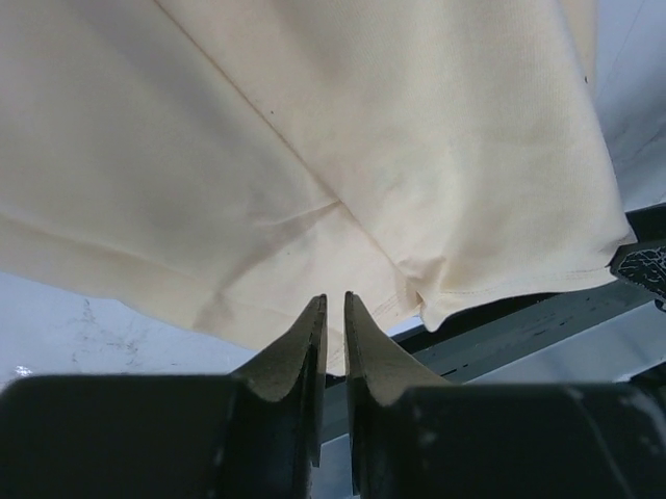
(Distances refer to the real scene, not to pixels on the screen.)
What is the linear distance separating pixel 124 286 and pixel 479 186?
14.3cm

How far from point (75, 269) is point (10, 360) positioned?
0.205ft

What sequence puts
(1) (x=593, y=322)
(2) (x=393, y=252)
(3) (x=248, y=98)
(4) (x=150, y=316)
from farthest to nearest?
1. (1) (x=593, y=322)
2. (2) (x=393, y=252)
3. (4) (x=150, y=316)
4. (3) (x=248, y=98)

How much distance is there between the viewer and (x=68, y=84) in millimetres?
99

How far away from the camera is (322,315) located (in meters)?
0.124

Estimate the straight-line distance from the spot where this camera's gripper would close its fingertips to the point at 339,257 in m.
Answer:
0.037

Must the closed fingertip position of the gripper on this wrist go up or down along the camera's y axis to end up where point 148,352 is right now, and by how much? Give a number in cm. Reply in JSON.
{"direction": "down", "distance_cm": 2.9}

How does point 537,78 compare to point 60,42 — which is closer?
point 60,42

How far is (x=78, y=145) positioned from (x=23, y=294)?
67mm

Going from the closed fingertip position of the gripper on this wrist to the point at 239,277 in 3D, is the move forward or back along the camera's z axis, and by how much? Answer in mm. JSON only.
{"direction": "forward", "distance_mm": 24}

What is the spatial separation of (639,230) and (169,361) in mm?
249

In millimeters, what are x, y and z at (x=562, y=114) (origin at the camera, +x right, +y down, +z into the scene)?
(70, -43, 126)

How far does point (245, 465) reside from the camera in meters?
0.047

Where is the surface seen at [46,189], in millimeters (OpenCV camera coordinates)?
(-84, -18, 116)

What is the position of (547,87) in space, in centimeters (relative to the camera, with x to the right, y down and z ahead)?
(6.3, -4.9, 12.1)

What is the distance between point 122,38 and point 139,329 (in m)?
0.122

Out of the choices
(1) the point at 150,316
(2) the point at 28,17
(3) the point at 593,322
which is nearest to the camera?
(2) the point at 28,17

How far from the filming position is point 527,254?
18.2cm

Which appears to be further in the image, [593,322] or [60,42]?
[593,322]

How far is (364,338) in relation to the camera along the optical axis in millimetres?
100

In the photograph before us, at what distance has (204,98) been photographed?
113 mm

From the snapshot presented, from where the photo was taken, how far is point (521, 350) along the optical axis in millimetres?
392

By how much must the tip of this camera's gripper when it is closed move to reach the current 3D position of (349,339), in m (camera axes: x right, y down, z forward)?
(0.004, 0.005, -0.039)

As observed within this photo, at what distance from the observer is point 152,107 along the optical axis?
0.110m

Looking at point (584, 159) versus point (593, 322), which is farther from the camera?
point (593, 322)

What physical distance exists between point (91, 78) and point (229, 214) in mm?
60

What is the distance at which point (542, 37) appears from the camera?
11.0 cm
